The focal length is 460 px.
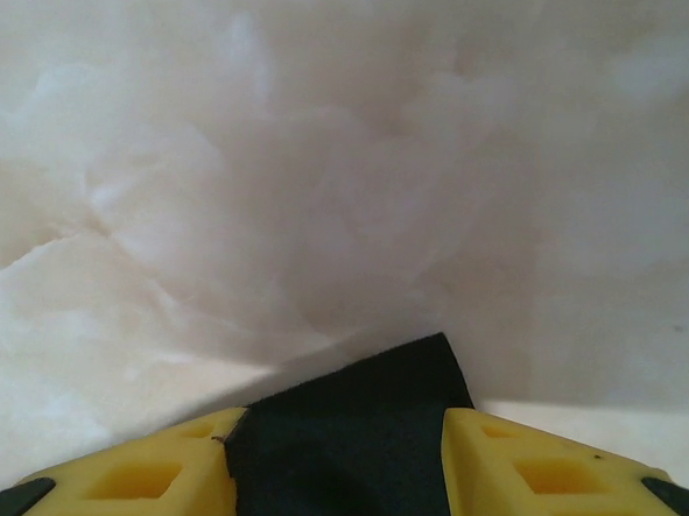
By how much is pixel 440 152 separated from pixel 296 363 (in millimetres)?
57

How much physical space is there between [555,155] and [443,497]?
79 millimetres

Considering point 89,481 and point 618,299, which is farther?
point 618,299

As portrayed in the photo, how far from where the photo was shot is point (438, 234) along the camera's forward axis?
9.6 cm

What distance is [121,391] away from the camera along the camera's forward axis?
0.11 m

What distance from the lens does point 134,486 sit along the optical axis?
0.239 feet

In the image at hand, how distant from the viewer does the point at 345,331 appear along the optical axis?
103 millimetres

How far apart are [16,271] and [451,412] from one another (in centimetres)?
10.6

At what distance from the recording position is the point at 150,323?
108 mm

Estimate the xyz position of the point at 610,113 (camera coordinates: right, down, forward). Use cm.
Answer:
(5.2, -2.8, 8.8)

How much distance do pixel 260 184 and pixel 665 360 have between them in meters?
0.09

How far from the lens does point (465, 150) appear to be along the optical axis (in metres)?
0.09

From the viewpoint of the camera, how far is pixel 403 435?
10.2 centimetres

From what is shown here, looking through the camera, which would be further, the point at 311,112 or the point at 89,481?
the point at 311,112

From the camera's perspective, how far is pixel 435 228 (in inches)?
3.79

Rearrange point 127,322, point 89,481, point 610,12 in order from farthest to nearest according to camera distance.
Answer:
point 127,322
point 610,12
point 89,481

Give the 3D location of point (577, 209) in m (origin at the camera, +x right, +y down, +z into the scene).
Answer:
(0.047, -0.010, 0.092)

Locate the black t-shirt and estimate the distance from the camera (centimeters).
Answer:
[357, 439], 10.4 centimeters
